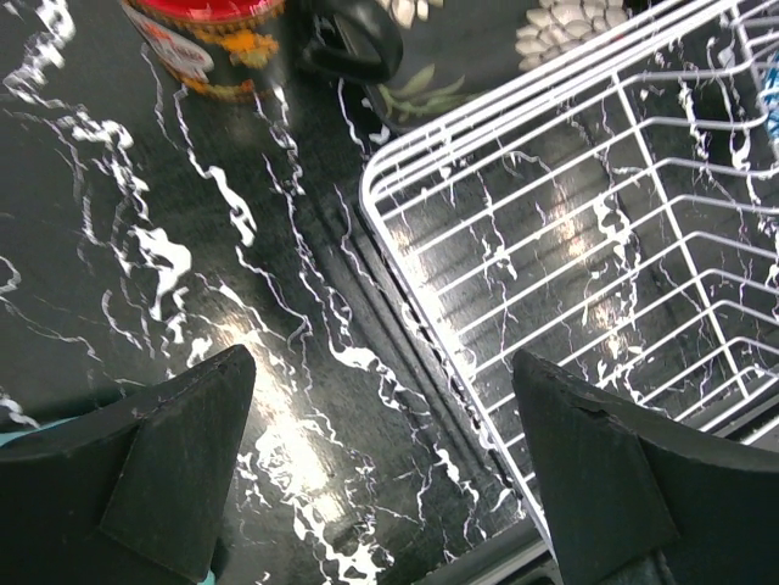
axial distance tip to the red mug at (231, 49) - 14.9 cm.
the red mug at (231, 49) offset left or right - Left by 7.4 cm.
